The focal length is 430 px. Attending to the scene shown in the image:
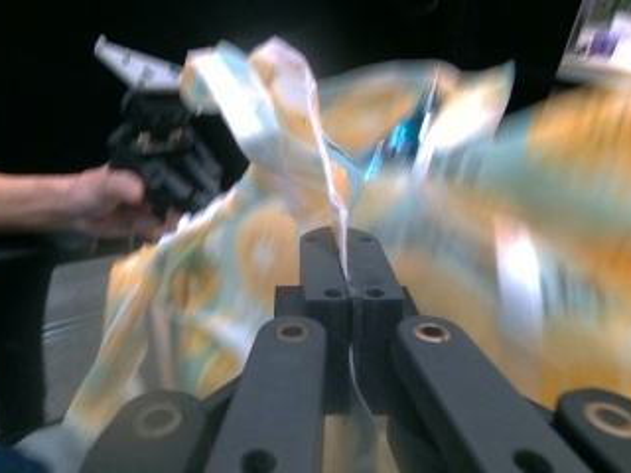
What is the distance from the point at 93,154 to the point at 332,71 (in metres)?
0.801

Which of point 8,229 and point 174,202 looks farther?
point 8,229

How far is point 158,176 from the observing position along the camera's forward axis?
321 millimetres

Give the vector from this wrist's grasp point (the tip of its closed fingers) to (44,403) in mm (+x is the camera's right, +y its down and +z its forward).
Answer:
(-378, 224, 459)

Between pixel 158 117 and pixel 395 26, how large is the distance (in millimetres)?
1364

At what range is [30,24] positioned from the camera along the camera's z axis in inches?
40.30

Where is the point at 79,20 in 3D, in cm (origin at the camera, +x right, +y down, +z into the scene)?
(-60.7, -55.6, 106.8)

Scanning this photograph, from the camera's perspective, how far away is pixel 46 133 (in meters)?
1.148

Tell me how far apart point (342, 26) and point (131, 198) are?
1268 mm

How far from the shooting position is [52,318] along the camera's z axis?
1516mm

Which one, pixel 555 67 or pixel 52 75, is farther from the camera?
pixel 555 67

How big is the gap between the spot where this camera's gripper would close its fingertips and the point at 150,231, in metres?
0.313

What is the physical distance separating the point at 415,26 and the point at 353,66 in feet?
0.885

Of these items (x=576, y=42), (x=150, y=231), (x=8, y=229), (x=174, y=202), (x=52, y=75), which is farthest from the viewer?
(x=576, y=42)

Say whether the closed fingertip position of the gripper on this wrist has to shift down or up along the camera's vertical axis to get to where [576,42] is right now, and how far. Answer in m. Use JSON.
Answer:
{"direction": "up", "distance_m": 0.801}

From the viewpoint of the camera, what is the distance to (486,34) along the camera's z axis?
1428 millimetres

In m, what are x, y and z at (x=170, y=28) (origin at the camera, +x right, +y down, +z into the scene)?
(-0.404, -0.579, 1.169)

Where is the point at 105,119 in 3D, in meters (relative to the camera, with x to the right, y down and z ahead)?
(-0.600, -0.335, 1.192)

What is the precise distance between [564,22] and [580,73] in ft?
0.636

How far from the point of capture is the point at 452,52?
1510mm

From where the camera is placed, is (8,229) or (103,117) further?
(103,117)

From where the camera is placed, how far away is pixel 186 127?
1.165ft

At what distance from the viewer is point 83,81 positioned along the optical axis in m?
1.133

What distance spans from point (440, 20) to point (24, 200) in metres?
1.482

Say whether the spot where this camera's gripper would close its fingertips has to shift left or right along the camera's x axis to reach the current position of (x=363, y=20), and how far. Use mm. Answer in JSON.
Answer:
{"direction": "right", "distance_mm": 153}

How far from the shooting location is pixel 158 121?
0.332 m

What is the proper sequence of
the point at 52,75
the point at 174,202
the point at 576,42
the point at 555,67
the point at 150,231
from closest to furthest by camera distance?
the point at 174,202, the point at 150,231, the point at 52,75, the point at 555,67, the point at 576,42
